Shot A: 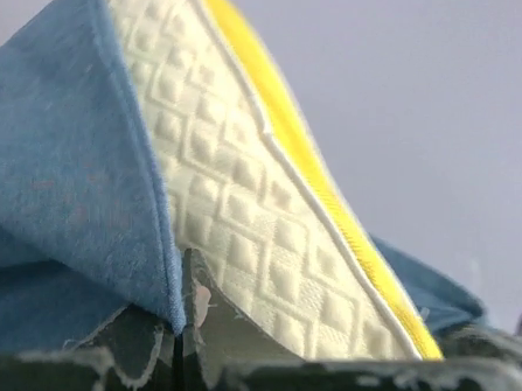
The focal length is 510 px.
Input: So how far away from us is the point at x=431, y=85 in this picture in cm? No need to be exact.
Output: 75 centimeters.
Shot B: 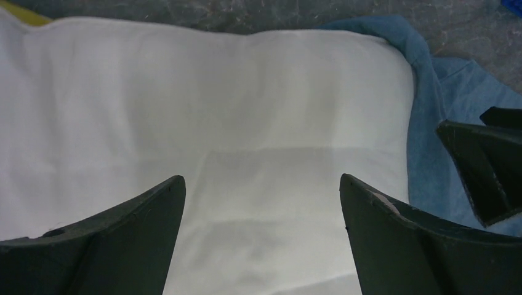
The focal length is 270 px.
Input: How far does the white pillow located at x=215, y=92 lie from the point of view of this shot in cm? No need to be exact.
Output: 19 centimeters.
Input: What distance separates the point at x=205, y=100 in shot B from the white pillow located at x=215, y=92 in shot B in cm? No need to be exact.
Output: 1 centimeter.
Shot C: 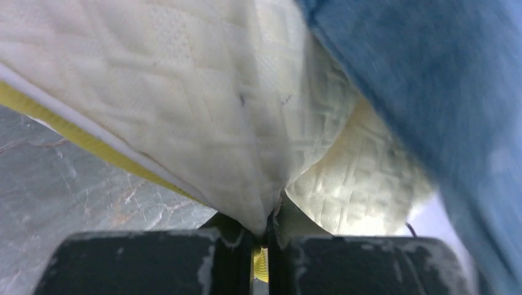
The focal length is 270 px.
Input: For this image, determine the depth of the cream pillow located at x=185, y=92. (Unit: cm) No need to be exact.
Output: 9 centimeters.
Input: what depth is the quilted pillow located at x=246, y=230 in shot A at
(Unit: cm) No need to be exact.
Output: 15 centimeters.
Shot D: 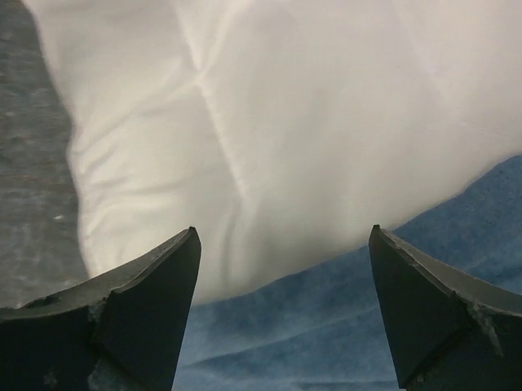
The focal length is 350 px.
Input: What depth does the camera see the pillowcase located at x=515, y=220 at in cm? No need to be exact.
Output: 16 centimeters.
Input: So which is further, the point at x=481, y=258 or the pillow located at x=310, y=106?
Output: The pillow located at x=310, y=106.
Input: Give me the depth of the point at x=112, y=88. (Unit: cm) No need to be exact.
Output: 22 centimeters.
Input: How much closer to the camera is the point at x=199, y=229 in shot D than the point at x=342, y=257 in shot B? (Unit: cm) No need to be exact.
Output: 5 centimeters.
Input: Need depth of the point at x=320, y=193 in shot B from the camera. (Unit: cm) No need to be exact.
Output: 24 centimeters.
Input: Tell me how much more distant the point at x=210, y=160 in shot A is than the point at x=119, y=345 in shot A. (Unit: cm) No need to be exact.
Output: 8 centimeters.
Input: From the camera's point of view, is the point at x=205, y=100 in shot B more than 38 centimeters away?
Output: No.
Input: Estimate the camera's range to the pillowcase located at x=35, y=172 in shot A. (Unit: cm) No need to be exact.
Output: 14 centimeters.
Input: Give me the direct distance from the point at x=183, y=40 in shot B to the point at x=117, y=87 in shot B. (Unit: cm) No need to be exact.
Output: 6 centimeters.
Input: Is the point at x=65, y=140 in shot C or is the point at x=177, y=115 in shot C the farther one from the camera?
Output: The point at x=65, y=140 in shot C.
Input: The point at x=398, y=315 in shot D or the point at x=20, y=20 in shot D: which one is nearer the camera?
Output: The point at x=398, y=315 in shot D.
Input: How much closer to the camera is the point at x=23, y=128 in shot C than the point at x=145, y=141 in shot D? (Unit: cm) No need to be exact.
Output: 7 centimeters.
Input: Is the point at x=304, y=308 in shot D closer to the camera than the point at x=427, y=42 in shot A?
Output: Yes.
